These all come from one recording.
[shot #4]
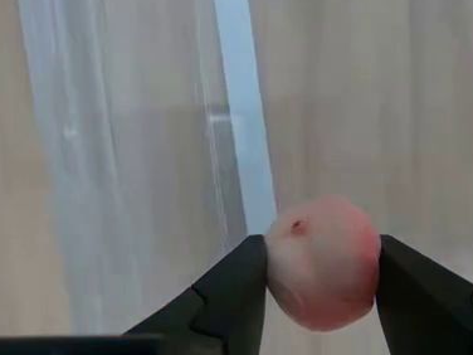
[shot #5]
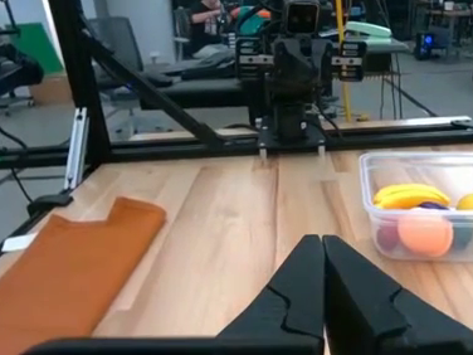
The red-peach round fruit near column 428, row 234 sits 395 millimeters from the camera.
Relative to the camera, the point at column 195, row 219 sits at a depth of 561 millimeters.
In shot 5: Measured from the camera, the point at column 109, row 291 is 425 millimeters away.
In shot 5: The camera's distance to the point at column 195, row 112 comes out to 1146 millimeters.
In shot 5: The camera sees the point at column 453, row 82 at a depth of 4400 millimeters.
